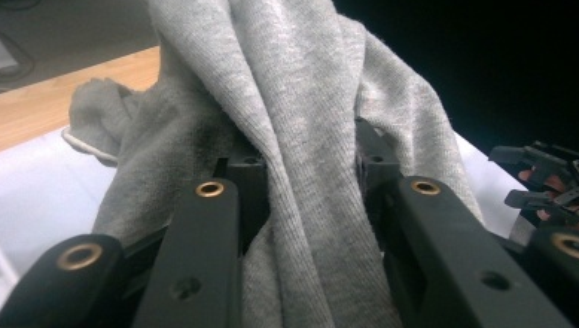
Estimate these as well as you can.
Input: Which is closer to the camera if you compare the grey cloth at (304, 131) and the spot at pixel (97, 15)?
A. the grey cloth at (304, 131)
B. the spot at pixel (97, 15)
Output: A. the grey cloth at (304, 131)
Input: Could you tell me how far apart the spot at pixel (511, 181) and the grey cloth at (304, 131) really are?
A. 590 mm
B. 958 mm
C. 363 mm
Output: A. 590 mm
Input: Tell me the distance from the camera to the spot at pixel (140, 20).
A. 1588 mm
B. 825 mm
C. 3056 mm
Output: A. 1588 mm
Input: Could you estimate how far the spot at pixel (511, 181) is from the camera?
A. 548 mm
B. 938 mm
Output: A. 548 mm
Input: Quick one: the spot at pixel (45, 187) or the spot at pixel (340, 267), which is farther out from the camera?
A. the spot at pixel (45, 187)
B. the spot at pixel (340, 267)
Output: A. the spot at pixel (45, 187)
Input: What's the 3D distance the spot at pixel (310, 151) to the spot at pixel (140, 20)?
A. 1822 mm
B. 883 mm
Output: A. 1822 mm
